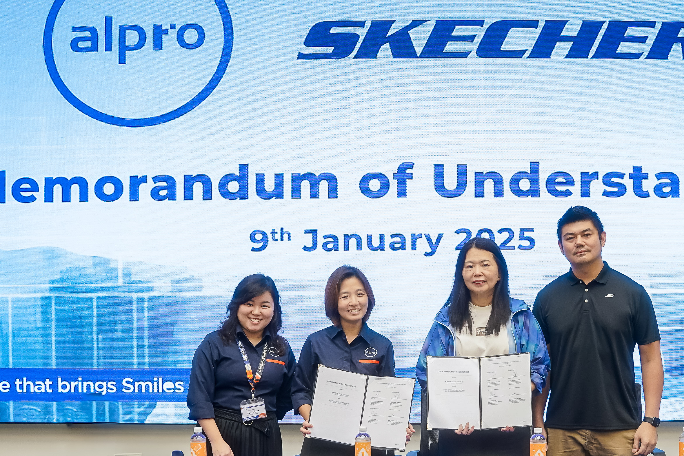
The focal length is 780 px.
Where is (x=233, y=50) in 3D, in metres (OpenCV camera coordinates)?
(-0.61, -1.01, 4.62)

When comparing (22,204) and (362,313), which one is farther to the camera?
(22,204)

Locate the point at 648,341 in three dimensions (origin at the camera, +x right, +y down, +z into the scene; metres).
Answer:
(1.21, 0.45, 2.99)

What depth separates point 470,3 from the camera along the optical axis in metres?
4.51

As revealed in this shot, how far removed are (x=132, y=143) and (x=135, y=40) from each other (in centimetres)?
59

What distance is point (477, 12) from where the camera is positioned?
450 centimetres

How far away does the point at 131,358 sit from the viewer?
14.8 feet

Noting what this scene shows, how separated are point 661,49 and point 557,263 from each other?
136 centimetres

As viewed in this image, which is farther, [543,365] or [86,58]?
[86,58]

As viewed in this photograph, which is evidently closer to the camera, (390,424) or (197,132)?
(390,424)

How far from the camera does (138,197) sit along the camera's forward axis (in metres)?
4.61

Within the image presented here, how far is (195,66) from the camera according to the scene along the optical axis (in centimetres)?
463

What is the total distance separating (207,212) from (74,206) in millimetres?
767

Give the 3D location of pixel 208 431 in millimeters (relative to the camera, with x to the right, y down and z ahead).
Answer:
(-488, 751, 2894)

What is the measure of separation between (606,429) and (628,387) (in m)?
0.19

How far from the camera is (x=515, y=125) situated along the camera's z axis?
444cm

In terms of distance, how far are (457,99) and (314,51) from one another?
2.81ft

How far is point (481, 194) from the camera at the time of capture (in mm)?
4421

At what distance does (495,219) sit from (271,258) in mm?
1288

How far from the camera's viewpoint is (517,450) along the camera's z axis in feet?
9.08

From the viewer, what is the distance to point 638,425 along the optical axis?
299 centimetres
